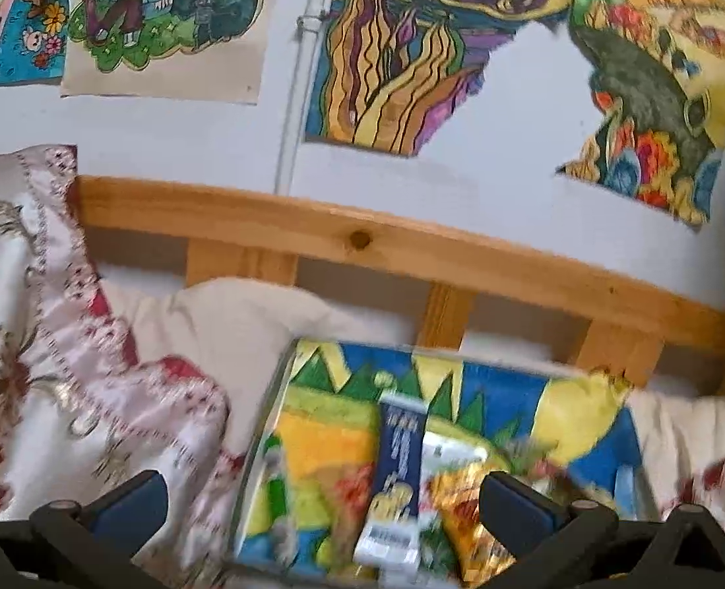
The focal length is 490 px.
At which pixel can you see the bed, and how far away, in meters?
[254,322], 0.466 meters

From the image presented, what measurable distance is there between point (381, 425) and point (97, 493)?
234mm

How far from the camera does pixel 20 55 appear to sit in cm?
46.4

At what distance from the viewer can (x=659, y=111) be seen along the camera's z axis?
49.1cm

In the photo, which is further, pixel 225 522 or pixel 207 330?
pixel 207 330

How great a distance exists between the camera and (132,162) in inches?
20.52

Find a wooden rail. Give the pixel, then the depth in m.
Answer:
(387, 243), 0.487 m

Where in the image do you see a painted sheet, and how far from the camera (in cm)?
(572, 407), 47.3 cm

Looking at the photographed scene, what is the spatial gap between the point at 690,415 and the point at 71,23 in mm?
861

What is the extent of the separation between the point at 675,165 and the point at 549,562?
61.4 centimetres

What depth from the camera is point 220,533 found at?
1.066 ft

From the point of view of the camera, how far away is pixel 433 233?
0.482 m

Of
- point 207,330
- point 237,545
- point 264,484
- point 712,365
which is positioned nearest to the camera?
point 237,545

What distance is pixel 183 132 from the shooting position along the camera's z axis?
512 millimetres

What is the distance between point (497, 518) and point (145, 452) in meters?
0.271

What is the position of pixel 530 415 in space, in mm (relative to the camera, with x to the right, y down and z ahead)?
(174, 119, 471)

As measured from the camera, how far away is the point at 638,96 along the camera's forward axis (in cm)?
48.7

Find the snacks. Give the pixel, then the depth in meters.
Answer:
(410, 493), 0.341 meters

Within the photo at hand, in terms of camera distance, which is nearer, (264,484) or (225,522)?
(225,522)

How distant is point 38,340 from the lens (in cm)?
33.9

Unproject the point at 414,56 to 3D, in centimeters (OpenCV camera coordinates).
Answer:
(5.9, -25.9, 48.6)
